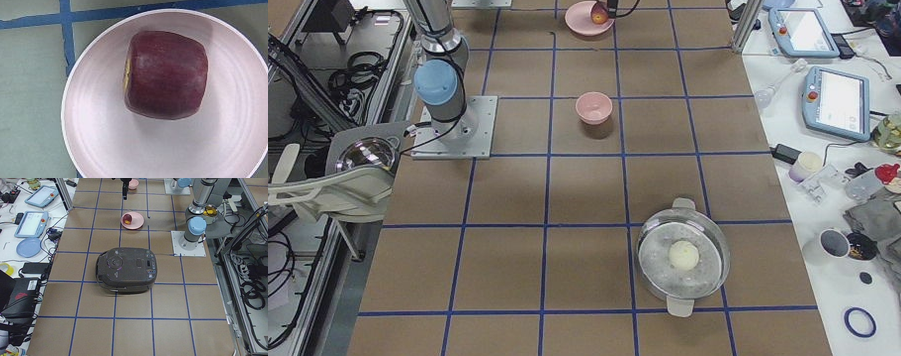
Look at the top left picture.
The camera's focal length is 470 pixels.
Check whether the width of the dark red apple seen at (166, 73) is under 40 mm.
no

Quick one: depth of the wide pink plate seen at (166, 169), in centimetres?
Roughly 46.3 cm from the viewpoint.

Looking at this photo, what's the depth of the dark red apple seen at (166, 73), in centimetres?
That's 37.0 cm.

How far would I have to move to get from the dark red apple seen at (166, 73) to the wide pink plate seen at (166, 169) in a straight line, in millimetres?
~131 mm

